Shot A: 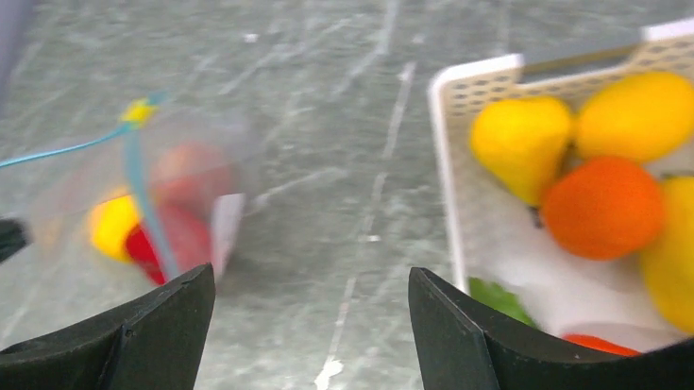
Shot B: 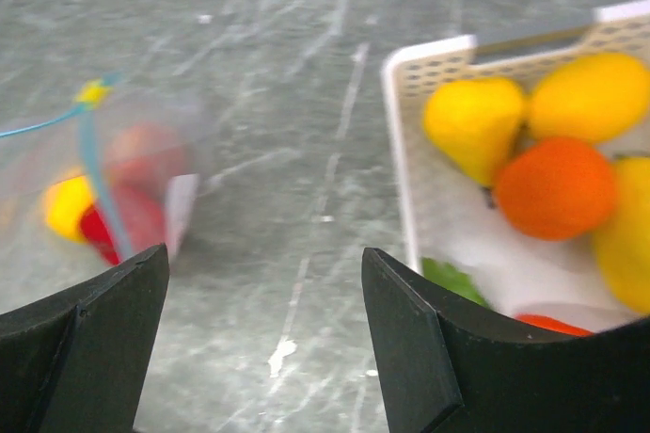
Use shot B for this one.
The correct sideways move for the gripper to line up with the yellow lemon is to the right.
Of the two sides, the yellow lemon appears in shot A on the right.
